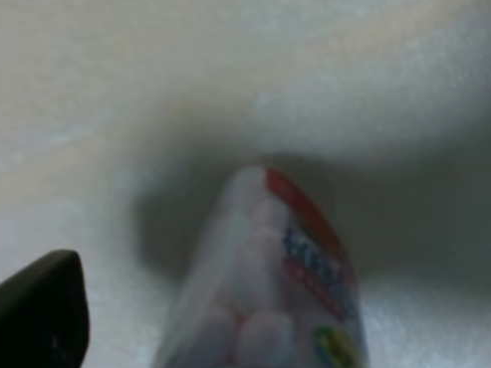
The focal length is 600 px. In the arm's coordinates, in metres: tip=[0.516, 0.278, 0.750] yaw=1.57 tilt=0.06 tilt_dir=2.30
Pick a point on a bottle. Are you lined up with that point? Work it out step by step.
Bottle: pixel (269, 299)
Going straight down, the gripper lands at: (326, 290)
Gap right in the image ≈ -0.011 m
Gap up in the image ≈ 0.007 m
Image right, in the arm's axes = (cos(yaw), sin(yaw)) = (cos(1.57), sin(1.57)) = (0.001, 1.000)
Image up, in the arm's axes = (-sin(yaw), cos(yaw)) = (-1.000, 0.001)
Move = gap right × image right + gap up × image up = -0.011 × (0.001, 1.000) + 0.007 × (-1.000, 0.001) = (-0.007, -0.011) m
Goal = tip + move = (0.516, 0.278) + (-0.007, -0.011) = (0.509, 0.267) m
Length of the move = √((-0.007)² + (-0.011)²) = 0.013 m
Lined up (within 0.02 m)? 0.013 < 0.02, so yes
